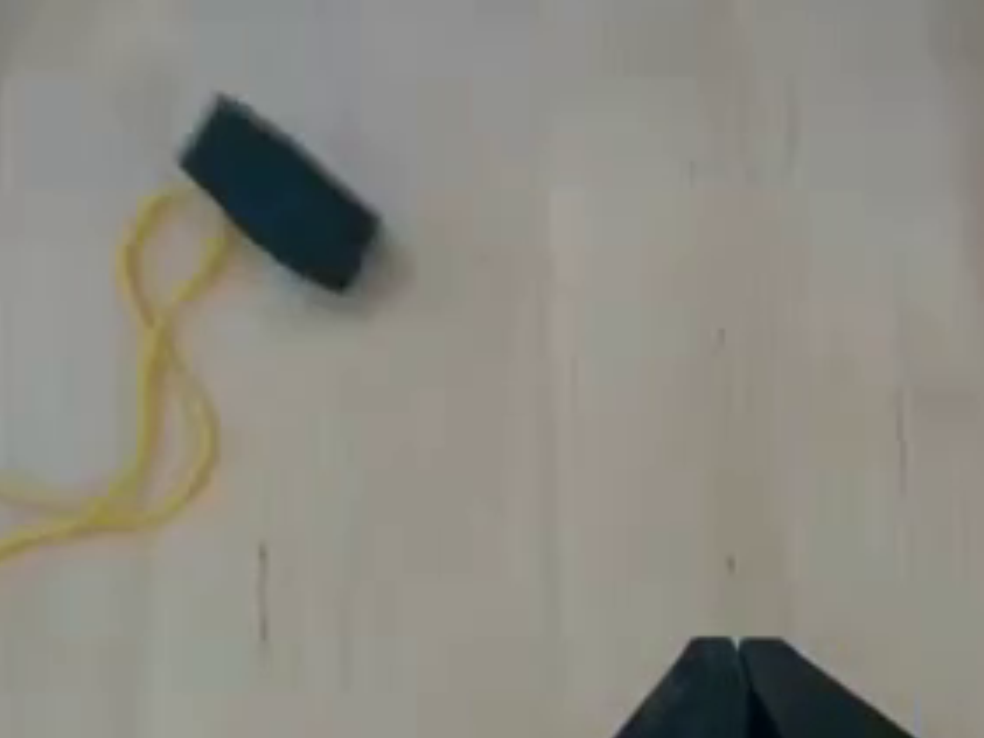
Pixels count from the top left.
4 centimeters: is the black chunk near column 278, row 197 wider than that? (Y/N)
N

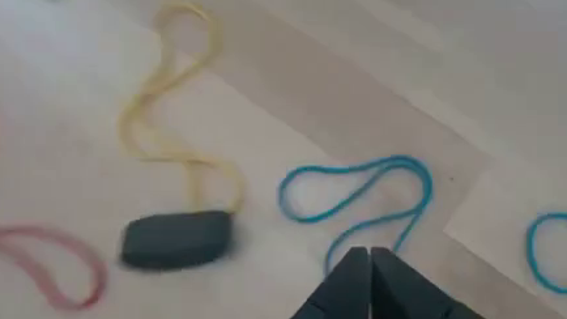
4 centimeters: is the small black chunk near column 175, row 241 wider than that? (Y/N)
N

